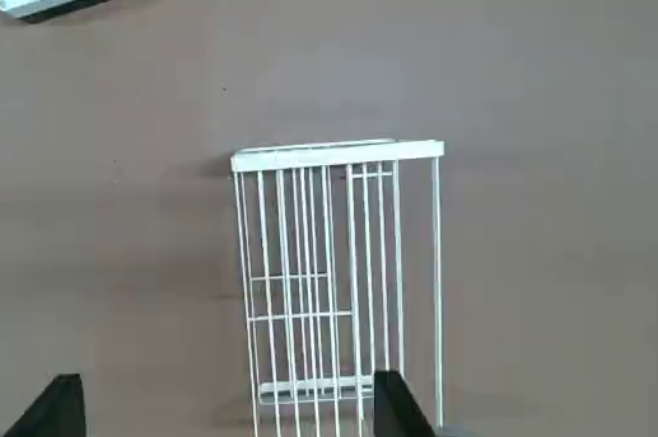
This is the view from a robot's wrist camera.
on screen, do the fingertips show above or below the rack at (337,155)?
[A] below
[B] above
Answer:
A
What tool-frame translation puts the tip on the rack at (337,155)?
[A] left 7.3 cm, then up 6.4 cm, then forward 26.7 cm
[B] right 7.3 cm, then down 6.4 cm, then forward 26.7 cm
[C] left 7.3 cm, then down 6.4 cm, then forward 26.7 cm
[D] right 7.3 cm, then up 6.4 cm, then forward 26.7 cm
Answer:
D
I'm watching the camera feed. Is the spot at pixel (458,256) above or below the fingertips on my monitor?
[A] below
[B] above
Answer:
B
